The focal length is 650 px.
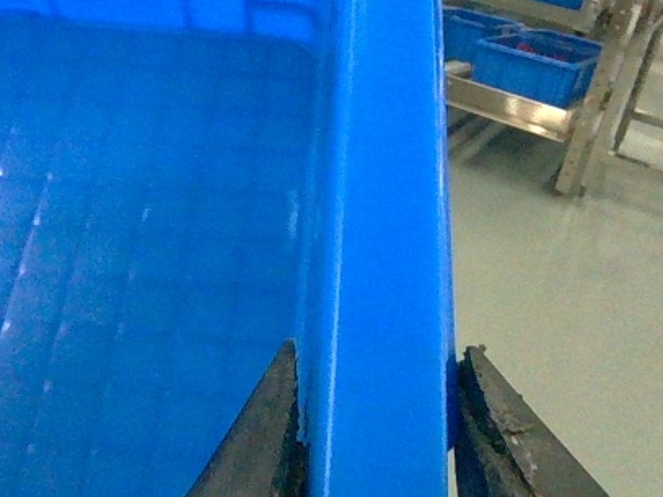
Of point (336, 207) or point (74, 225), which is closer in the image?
point (336, 207)

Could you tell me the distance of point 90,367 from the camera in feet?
0.74

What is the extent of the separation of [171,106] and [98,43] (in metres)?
0.05

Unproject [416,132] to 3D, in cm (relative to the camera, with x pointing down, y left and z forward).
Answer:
(-1.7, -1.2, 9.4)

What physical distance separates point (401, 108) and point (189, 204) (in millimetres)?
183

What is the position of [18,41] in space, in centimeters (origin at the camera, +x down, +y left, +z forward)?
(-9.3, 14.1, 28.4)

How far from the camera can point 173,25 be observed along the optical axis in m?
0.28

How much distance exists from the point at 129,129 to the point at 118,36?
0.159 ft

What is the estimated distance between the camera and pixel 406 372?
0.272 feet

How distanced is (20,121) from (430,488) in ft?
0.85

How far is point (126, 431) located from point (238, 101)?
0.14 metres

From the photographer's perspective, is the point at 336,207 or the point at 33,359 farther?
the point at 33,359

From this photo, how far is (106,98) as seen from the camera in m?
0.27

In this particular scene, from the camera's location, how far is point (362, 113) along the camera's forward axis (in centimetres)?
9.0

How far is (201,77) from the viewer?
0.28m

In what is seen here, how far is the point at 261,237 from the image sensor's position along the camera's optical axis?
0.848 feet

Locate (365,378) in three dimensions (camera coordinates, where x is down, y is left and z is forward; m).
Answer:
(0.016, -0.004, 0.082)

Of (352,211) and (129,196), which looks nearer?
(352,211)

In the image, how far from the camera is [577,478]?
7.4cm

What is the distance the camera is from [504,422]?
0.08 m

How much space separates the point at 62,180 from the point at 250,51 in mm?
96
